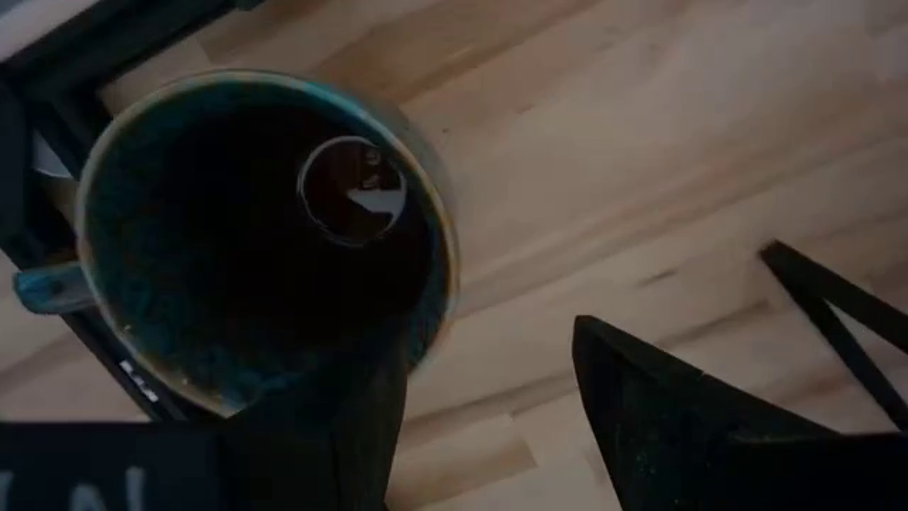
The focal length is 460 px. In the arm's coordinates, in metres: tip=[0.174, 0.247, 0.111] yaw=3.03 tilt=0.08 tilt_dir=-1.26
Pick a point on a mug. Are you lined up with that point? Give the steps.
Mug: at (266, 264)
Going straight down, the gripper lands at: (486, 230)
Gap right in the picture ≈ -0.094 m
Gap up in the picture ≈ -0.006 m
Picture right, in the arm's axes = (cos(yaw), sin(yaw)) = (cos(3.03), sin(3.03)) = (-0.994, 0.111)
Picture up, in the arm's axes = (-sin(yaw), cos(yaw)) = (-0.111, -0.994)
Move = gap right · picture right + gap up · picture up = -0.094 · (-0.994, 0.111) + (-0.006) · (-0.111, -0.994) = (0.094, -0.004) m
New position = tip + move = (0.174, 0.247) + (0.094, -0.004) = (0.268, 0.243) m
Distance to move = √(0.094² + (-0.004)²) = 0.094 m
Lined up (within 0.02 m)? 0.094 ≥ 0.02, so no
